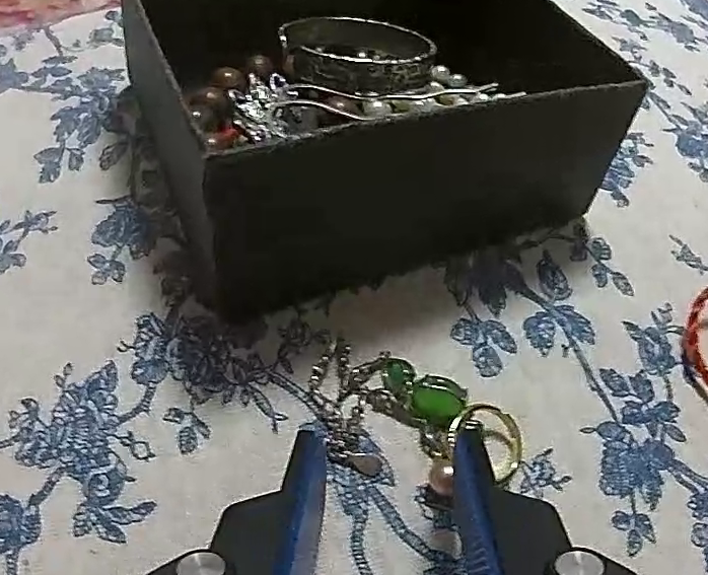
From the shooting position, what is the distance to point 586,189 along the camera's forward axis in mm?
187

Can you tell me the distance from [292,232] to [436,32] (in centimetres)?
14.5

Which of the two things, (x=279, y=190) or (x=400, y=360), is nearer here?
(x=279, y=190)

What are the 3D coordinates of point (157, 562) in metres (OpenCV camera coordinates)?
(-0.043, 0.058, 0.120)

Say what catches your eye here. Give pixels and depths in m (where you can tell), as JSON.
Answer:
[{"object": "dark engraved bangle", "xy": [362, 56]}, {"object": "gold ring", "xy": [504, 430]}, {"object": "black box", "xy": [393, 203], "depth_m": 0.150}, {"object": "silver chain", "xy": [342, 406]}]

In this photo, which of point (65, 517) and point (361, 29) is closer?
point (65, 517)

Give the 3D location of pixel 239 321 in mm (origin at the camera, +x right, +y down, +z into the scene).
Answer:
(-30, 9, 160)

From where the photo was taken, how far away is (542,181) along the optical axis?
0.564 ft

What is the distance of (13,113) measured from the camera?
21.0 centimetres

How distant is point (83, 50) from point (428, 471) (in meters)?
0.223

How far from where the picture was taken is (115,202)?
184mm

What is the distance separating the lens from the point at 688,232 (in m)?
0.205

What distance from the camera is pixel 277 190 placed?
5.08 inches

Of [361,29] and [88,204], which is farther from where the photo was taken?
[361,29]

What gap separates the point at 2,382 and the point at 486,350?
0.421 ft

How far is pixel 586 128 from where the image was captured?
161 millimetres

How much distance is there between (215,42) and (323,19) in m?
0.044

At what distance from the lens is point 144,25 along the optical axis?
14.7 cm
